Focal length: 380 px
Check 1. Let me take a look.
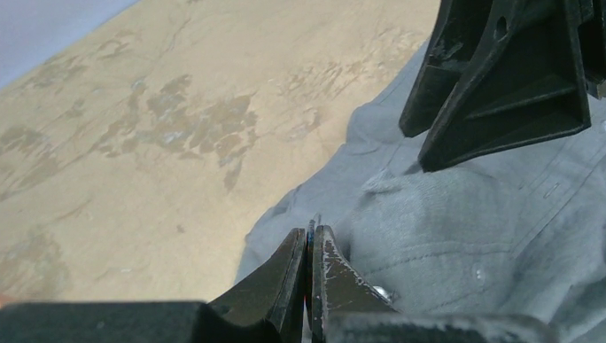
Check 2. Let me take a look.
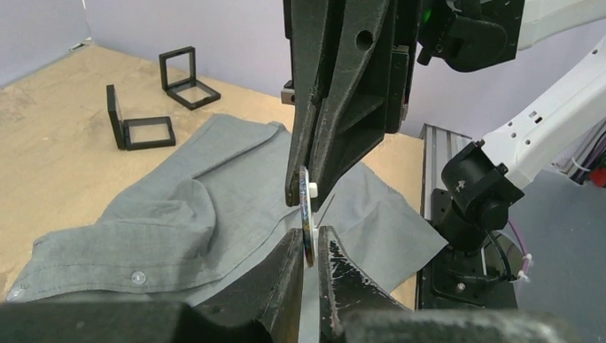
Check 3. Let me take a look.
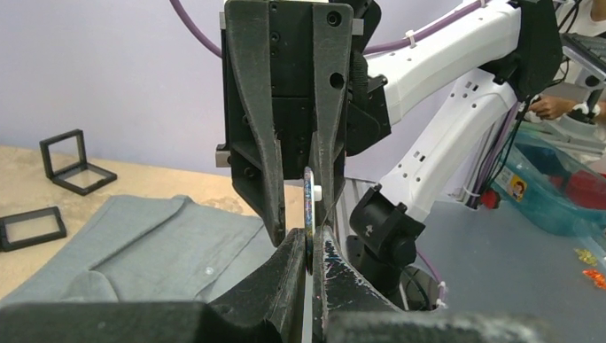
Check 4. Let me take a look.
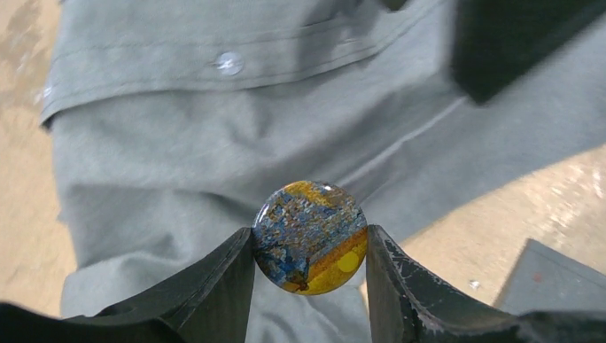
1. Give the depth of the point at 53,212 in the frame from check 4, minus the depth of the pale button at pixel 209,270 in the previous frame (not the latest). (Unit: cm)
-21.7 centimetres
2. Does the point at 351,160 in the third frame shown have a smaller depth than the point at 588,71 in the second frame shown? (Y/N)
N
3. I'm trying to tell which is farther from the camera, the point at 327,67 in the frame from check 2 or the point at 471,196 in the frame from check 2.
the point at 471,196 in the frame from check 2
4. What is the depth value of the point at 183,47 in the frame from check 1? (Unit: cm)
47.6 centimetres
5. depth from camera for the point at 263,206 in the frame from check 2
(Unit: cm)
52.1 centimetres
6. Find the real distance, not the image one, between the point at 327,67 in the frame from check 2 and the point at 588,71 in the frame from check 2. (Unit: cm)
34.8 centimetres
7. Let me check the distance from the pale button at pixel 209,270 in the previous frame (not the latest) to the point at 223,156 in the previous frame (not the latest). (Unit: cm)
33.6 centimetres
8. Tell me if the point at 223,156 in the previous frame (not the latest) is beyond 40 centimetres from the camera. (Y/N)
N
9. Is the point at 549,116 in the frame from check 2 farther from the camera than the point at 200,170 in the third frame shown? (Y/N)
N
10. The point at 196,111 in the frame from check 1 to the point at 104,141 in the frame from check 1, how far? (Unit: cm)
9.9 centimetres
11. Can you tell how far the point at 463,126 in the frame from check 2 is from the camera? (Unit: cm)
73.5 centimetres
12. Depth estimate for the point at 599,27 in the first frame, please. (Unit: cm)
14.4 centimetres
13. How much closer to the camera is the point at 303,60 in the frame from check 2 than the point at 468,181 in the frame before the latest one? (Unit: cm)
60.3 centimetres
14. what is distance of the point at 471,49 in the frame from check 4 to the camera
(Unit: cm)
6.2 centimetres
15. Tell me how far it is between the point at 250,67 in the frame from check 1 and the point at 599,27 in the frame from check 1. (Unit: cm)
34.9 centimetres
